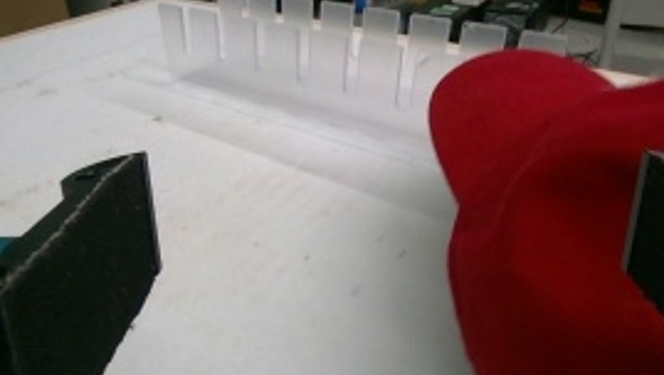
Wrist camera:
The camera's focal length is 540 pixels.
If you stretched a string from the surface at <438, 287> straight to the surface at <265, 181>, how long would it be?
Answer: Approx. 4.8 inches
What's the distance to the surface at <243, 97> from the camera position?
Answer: Approx. 16.0 inches
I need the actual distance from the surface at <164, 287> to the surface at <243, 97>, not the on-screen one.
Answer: Approx. 7.8 inches
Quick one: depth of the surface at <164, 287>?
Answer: Approx. 9.5 inches
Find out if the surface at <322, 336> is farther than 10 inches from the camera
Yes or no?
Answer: No
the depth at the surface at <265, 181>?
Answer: Approx. 12.3 inches
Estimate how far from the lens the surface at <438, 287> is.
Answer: Approx. 9.3 inches
